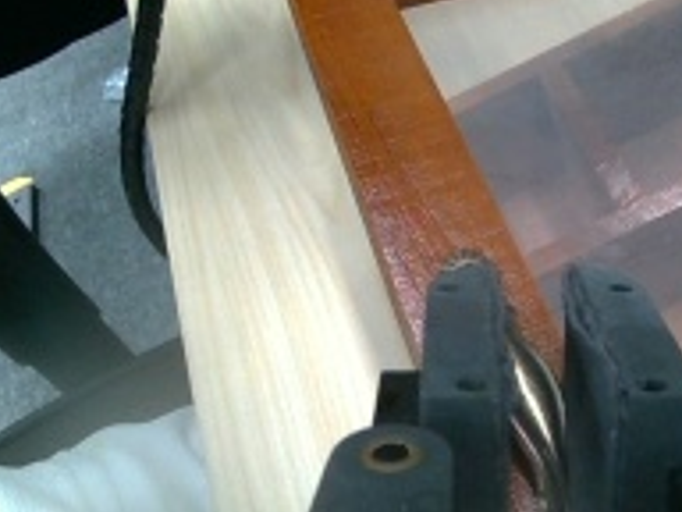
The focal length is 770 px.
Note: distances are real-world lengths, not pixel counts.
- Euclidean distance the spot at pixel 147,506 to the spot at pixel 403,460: 30.5cm
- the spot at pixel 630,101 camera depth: 18.7cm
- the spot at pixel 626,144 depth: 18.0cm
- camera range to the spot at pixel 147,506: 34.8cm
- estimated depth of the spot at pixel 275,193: 32.3cm
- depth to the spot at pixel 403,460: 7.0cm
